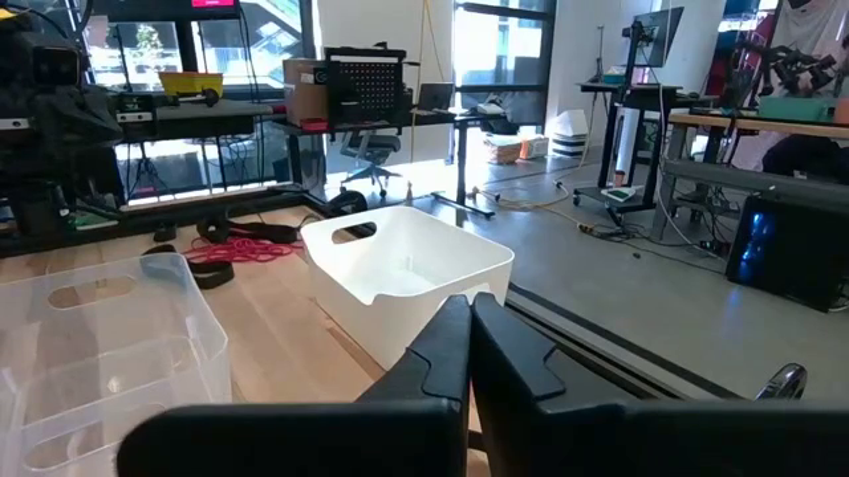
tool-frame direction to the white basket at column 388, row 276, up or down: down
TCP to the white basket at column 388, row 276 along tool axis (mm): 371
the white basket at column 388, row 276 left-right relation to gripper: left
